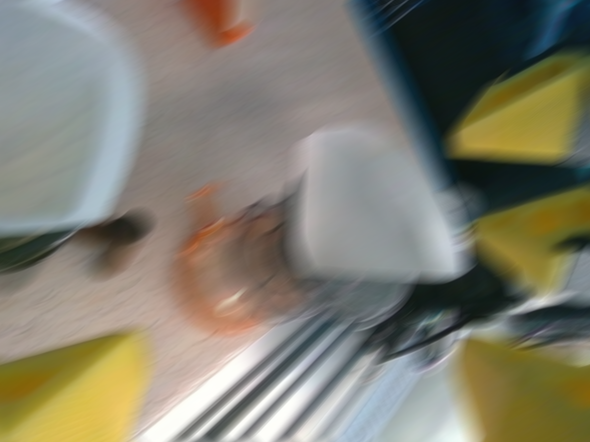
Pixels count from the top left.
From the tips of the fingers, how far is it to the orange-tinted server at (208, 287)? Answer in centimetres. Roughly 23.5 cm.
